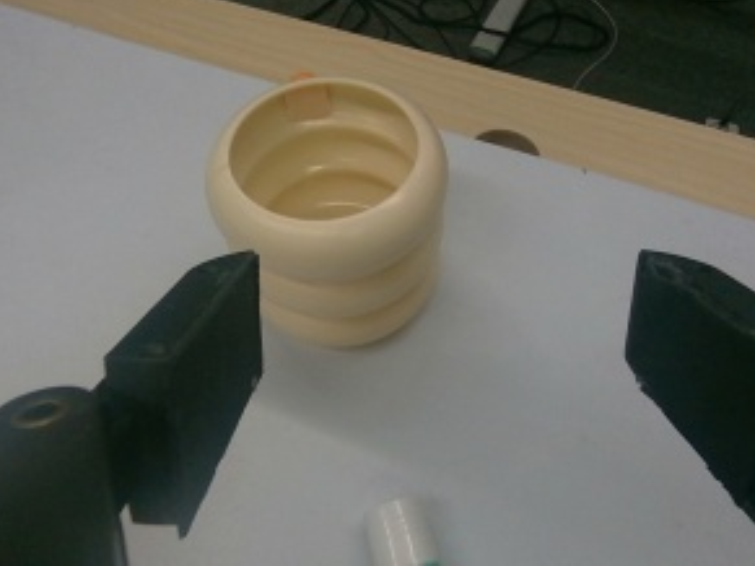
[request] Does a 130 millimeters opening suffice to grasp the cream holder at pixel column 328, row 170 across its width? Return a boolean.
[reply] True
